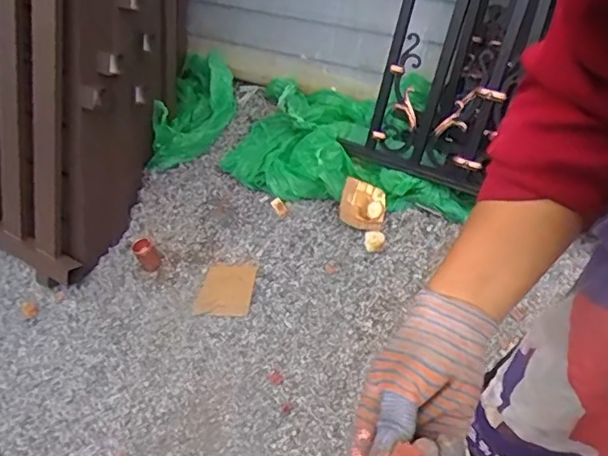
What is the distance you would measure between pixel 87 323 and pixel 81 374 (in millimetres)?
137

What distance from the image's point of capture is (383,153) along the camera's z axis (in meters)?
1.48

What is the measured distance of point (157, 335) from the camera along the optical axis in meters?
1.31

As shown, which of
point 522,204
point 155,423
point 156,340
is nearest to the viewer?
point 522,204

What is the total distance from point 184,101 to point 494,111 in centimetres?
101.2

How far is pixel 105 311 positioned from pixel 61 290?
14.3 cm

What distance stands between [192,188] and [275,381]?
0.69 metres

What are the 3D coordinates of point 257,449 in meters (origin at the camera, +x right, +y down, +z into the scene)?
(-0.098, 0.467, 1.115)

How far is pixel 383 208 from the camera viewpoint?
1486 mm

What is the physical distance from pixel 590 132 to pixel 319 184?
3.740 ft

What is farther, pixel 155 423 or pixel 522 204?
pixel 155 423

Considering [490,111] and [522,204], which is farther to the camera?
[490,111]

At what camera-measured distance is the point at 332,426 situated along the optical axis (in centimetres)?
113.4

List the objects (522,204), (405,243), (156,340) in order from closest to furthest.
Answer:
(522,204) < (156,340) < (405,243)

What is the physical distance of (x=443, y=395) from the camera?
1.260 ft

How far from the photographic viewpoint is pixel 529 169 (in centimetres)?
37.9

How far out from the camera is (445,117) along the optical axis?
145.8 cm

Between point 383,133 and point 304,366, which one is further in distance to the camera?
point 383,133

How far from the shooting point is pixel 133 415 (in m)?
1.19

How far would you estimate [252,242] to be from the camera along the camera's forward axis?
1.48 m

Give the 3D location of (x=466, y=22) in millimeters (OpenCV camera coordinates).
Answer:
(433, -546, 1426)

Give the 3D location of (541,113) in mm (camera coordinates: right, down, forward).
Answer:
(163, -79, 369)

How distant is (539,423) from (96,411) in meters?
1.00
